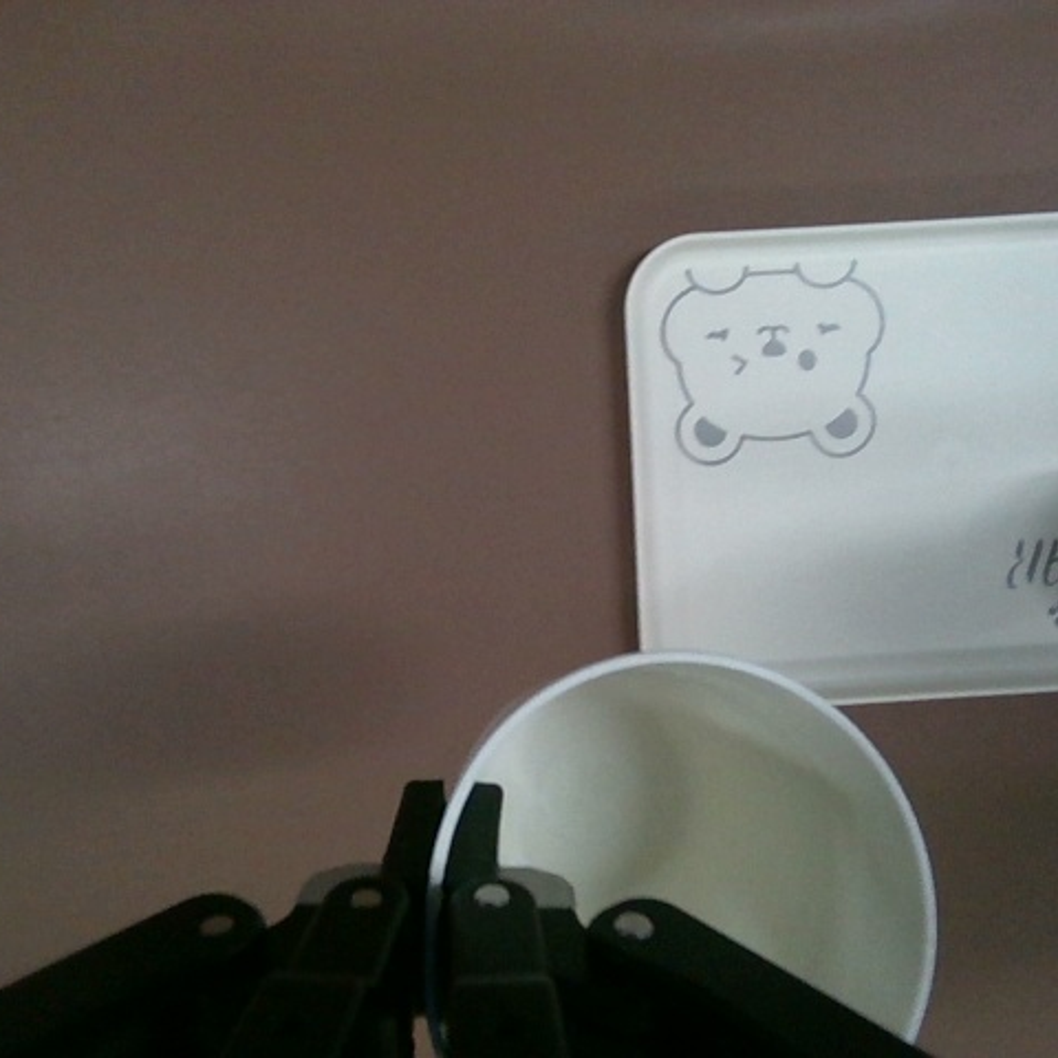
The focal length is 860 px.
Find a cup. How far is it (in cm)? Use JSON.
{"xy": [699, 783], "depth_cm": 19.8}
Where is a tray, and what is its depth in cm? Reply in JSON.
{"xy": [895, 419], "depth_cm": 39.9}
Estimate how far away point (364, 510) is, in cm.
40.6
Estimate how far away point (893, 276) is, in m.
0.392
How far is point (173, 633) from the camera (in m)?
0.412
